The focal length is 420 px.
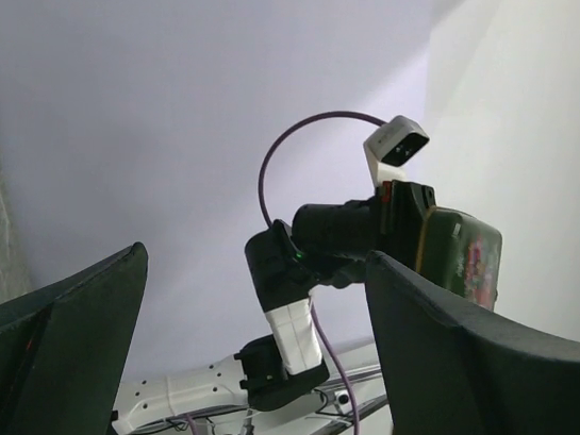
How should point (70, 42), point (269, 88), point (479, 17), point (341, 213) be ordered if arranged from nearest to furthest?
point (341, 213) < point (70, 42) < point (269, 88) < point (479, 17)

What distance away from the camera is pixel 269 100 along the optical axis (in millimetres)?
834

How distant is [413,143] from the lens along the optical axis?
1.256ft

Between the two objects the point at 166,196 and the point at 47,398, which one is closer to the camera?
the point at 47,398

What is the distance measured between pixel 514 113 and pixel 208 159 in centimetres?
82.5

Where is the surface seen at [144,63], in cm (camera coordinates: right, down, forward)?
(-26.9, -28.5, 74.8)

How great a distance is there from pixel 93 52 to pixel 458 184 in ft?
3.036

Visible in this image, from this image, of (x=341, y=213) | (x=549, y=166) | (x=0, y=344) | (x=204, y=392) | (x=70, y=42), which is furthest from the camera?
(x=549, y=166)

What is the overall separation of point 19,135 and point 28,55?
0.462 feet

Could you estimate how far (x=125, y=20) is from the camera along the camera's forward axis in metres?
0.719

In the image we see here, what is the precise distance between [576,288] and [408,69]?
985 mm

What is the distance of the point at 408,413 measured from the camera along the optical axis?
10.5cm

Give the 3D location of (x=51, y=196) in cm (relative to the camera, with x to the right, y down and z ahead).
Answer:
(-45.3, -4.0, 76.7)

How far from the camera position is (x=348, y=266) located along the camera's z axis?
47.6cm

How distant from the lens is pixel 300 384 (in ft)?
1.977

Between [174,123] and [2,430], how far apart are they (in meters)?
0.775

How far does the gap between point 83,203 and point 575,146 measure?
1288 mm

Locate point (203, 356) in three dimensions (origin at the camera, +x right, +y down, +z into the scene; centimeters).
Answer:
(-20.0, 32.3, 96.4)

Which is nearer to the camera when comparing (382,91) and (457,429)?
(457,429)

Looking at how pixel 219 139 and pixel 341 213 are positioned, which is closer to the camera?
pixel 341 213

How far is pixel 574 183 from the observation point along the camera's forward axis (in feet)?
4.072

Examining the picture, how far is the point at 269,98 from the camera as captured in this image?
0.833 meters

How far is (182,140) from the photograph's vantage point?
808 mm
